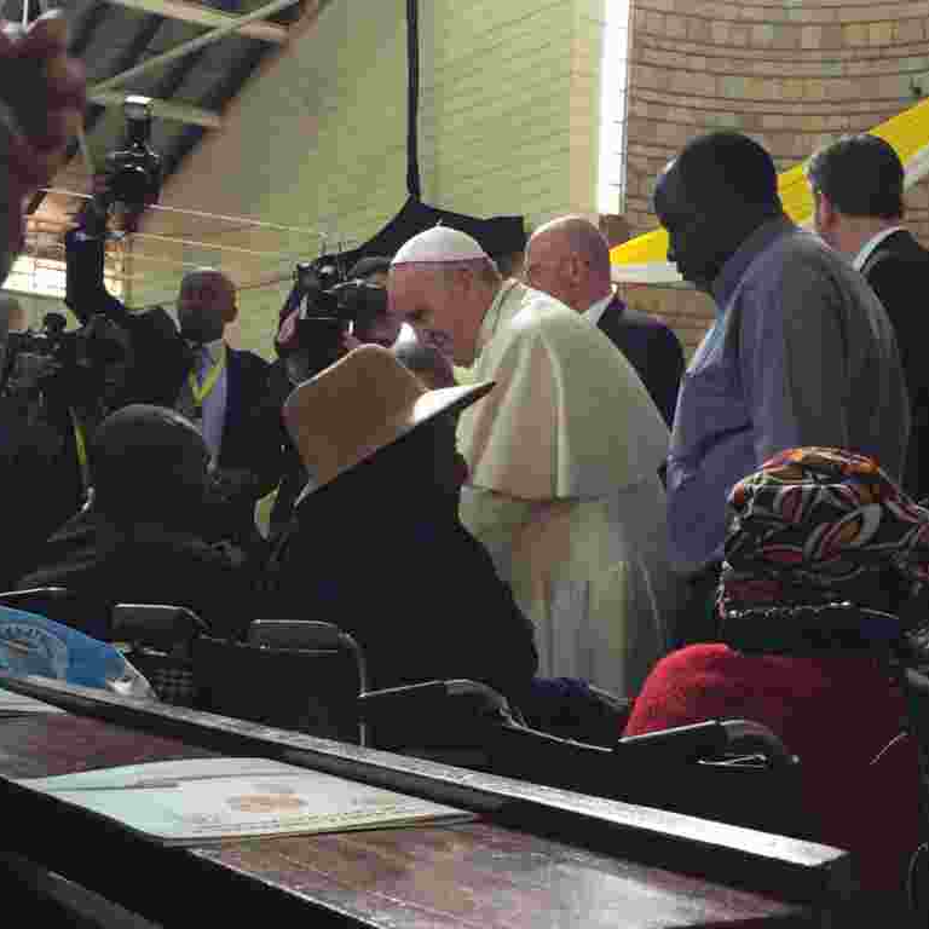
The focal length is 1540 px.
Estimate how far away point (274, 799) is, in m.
0.931
